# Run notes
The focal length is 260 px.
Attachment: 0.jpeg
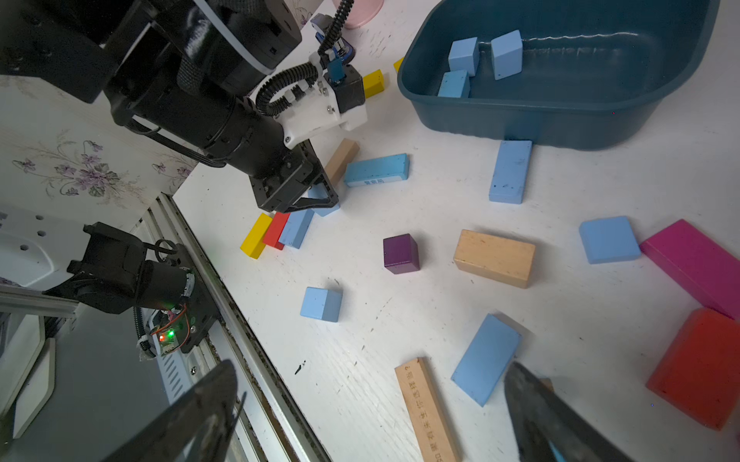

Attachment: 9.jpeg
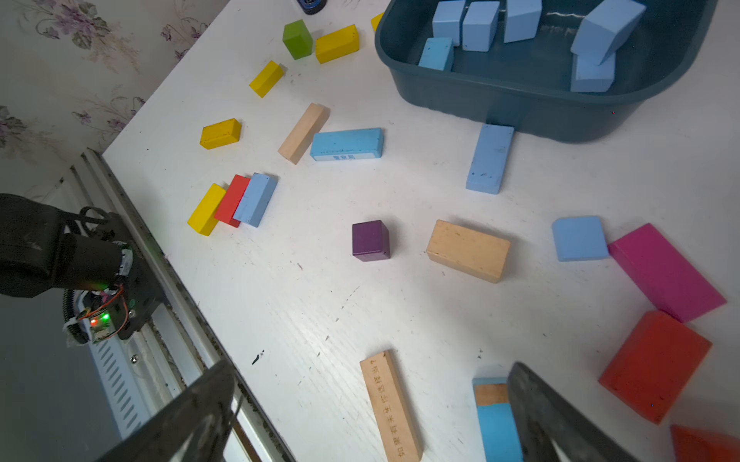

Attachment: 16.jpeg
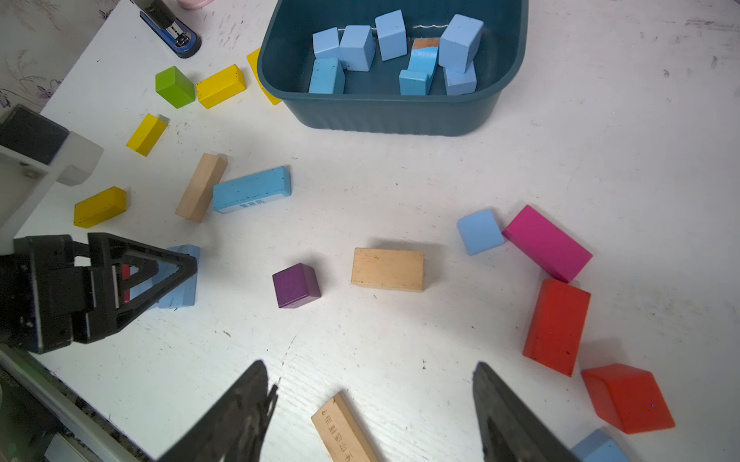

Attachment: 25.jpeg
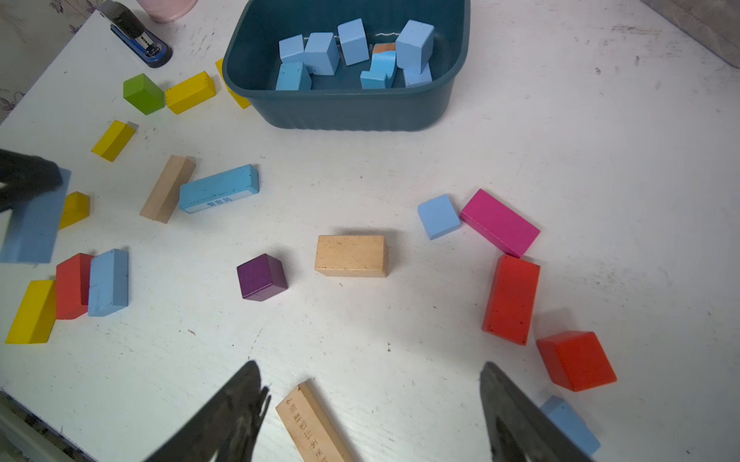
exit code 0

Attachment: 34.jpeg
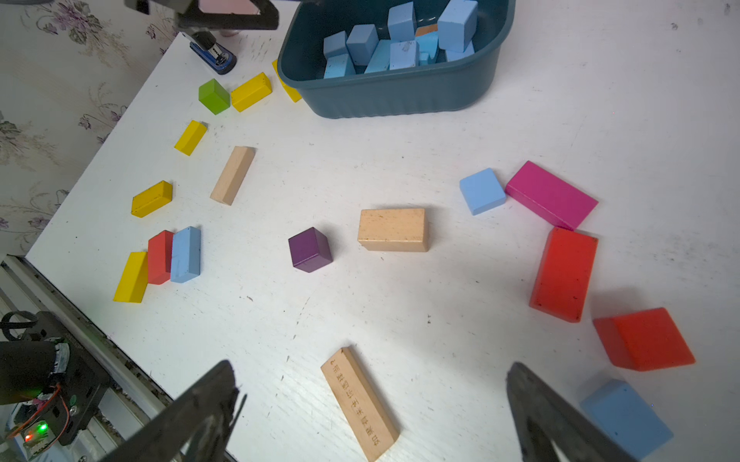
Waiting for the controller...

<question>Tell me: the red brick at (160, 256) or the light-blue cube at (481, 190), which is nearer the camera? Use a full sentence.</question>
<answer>For the red brick at (160, 256) versus the light-blue cube at (481, 190), closer to the camera is the light-blue cube.</answer>
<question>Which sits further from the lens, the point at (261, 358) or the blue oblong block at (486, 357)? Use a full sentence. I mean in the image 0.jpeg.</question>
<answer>From the camera's viewpoint, the farther of the blue oblong block at (486, 357) and the point at (261, 358) is the point at (261, 358).</answer>
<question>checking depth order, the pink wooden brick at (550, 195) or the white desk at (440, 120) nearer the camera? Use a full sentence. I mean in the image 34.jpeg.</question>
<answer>Comparing the pink wooden brick at (550, 195) and the white desk at (440, 120), the smaller distance from the camera belongs to the pink wooden brick.</answer>
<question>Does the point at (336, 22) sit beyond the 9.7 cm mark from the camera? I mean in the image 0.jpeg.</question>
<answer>Yep.</answer>
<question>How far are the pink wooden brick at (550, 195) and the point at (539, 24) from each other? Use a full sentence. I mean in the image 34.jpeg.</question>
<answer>The vector from the pink wooden brick at (550, 195) to the point at (539, 24) has a length of 20.5 cm.</answer>
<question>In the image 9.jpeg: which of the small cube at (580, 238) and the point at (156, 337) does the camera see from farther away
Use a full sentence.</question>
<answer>Seen from the camera, of the small cube at (580, 238) and the point at (156, 337) the further one is the point at (156, 337).</answer>
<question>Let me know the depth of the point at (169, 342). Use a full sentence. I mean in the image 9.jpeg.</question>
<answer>The point at (169, 342) appears at a camera distance of 30.9 cm.</answer>
